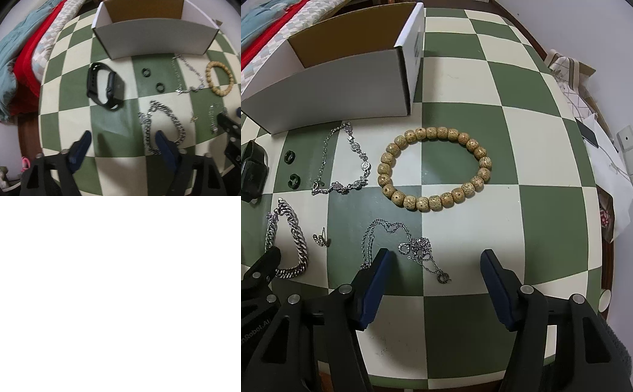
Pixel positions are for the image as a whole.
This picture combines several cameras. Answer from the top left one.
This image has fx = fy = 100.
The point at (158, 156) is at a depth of 10.5 centimetres.
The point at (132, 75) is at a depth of 14.1 centimetres.
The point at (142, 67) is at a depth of 14.1 centimetres.
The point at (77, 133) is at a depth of 14.0 centimetres.
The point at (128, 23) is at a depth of 8.7 centimetres.
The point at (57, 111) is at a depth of 16.2 centimetres.
